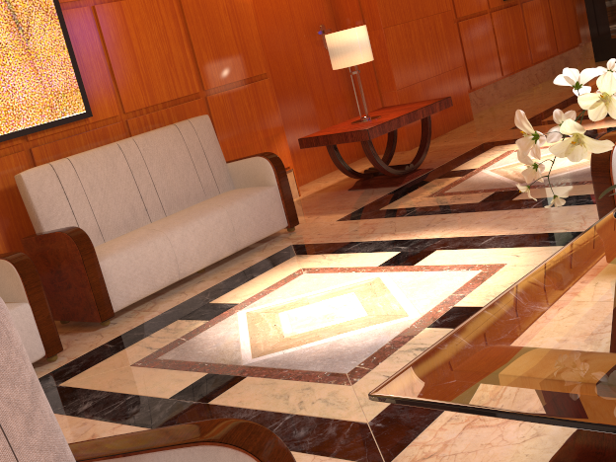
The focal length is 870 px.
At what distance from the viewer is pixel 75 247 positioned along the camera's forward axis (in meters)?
4.83

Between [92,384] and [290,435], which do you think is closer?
[290,435]

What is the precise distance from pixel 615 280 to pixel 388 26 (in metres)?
6.33

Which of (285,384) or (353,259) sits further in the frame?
(353,259)

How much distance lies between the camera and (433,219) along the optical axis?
555cm

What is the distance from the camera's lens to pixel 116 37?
6049 mm

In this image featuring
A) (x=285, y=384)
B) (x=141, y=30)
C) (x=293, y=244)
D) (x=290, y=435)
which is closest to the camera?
(x=290, y=435)

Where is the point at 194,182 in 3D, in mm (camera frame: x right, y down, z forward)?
(-780, -338, 6034)

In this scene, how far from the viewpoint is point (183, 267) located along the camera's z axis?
5379 millimetres

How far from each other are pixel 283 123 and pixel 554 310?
230 inches

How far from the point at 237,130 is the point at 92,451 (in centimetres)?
521

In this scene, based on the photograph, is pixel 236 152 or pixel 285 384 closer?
pixel 285 384

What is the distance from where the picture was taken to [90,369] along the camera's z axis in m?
4.30

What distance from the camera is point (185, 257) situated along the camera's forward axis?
212 inches

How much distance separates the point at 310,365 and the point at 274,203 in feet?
8.28

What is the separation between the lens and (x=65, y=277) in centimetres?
499

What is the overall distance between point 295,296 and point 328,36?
287 centimetres

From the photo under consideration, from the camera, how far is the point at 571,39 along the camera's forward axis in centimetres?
1184

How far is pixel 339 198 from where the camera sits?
6.98 m

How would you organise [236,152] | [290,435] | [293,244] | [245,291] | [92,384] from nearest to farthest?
[290,435]
[92,384]
[245,291]
[293,244]
[236,152]

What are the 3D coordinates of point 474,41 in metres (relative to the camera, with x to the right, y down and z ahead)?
(1.87, -2.13, 9.83)

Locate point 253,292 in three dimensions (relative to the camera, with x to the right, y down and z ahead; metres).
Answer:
(-0.31, 0.35, 4.93)

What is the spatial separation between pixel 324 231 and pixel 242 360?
2207 mm
